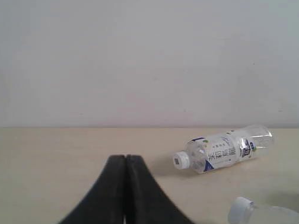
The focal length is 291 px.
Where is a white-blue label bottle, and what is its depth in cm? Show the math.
Location: (225, 148)
Opposite edges: (218, 134), (227, 165)
Span in the image = sqrt((227 - 218)^2 + (165 - 134)^2) = 32 px
Physical span ≈ 5.9 cm
Depth = focal length * physical span / span in the image = 291 * 5.9 / 32 = 53.7 cm
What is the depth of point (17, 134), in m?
0.65
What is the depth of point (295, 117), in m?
0.76
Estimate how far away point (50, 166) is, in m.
0.54
